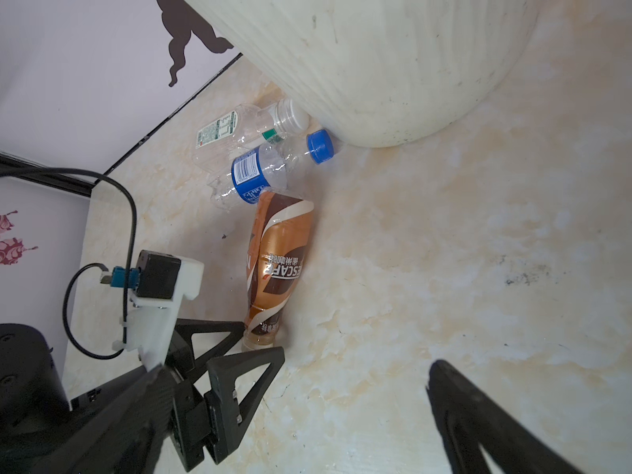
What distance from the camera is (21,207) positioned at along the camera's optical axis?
61.0cm

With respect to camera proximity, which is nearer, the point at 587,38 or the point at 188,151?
the point at 587,38

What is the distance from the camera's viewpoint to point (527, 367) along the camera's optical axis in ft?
0.620

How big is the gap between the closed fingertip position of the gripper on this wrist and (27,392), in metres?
0.141

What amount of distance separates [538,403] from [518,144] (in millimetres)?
169

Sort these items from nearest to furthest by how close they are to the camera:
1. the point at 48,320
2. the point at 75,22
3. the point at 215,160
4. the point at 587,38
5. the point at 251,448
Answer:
the point at 587,38 → the point at 251,448 → the point at 215,160 → the point at 75,22 → the point at 48,320

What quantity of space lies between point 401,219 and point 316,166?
11.7cm

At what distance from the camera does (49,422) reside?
13.9 cm

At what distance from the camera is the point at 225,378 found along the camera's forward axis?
0.198m

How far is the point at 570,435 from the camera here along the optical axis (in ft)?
0.574

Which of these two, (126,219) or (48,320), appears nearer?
(126,219)

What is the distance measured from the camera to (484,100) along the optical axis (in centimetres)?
23.0

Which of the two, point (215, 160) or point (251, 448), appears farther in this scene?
point (215, 160)

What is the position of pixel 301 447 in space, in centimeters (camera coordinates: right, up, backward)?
(-1.5, -18.5, -25.8)

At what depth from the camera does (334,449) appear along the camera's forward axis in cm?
24.2

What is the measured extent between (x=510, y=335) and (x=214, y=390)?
215 millimetres

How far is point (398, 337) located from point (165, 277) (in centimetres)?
19.3

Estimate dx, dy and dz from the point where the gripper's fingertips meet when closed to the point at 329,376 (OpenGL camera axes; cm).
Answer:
(1.9, -7.6, -16.0)

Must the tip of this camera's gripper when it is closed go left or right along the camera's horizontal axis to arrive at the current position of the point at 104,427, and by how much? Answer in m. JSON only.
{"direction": "left", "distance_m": 0.045}

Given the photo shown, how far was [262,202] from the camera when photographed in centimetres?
25.4

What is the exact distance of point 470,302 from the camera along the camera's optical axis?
211 millimetres

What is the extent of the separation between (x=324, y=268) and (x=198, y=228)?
23.5cm

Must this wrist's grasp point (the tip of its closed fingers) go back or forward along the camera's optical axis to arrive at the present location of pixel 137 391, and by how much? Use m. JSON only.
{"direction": "back", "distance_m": 0.019}

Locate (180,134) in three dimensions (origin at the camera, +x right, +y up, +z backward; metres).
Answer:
(-0.266, 0.188, -0.493)

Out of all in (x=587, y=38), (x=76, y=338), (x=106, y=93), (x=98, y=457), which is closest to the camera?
(x=98, y=457)

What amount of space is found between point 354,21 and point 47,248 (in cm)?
87.8

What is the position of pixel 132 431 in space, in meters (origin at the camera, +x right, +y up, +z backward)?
(-0.051, -0.051, -0.073)
